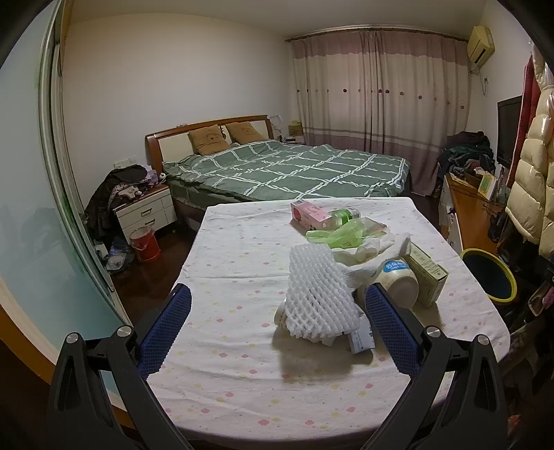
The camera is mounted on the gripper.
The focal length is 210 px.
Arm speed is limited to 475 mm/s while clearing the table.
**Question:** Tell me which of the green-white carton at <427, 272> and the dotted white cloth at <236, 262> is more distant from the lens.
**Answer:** The dotted white cloth.

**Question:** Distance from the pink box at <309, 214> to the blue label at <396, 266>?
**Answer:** About 0.27 metres.

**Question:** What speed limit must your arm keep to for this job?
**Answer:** 475 mm/s

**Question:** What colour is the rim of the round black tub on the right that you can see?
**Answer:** Yellow

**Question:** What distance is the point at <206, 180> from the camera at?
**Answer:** About 1.61 metres.

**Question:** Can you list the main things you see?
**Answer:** I see a white table with a pile of items on it, a bed, curtains, a nightstand, a bucket, a desk and a wall-mounted air conditioner.

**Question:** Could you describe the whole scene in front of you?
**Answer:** I'm looking into a bedroom over a white table with a cluster of cloths, boxes and cans on it. Behind the table is a made bed with two pillows, and curtains hang along the far wall. My dark gripper fingers show at the bottom of the view.

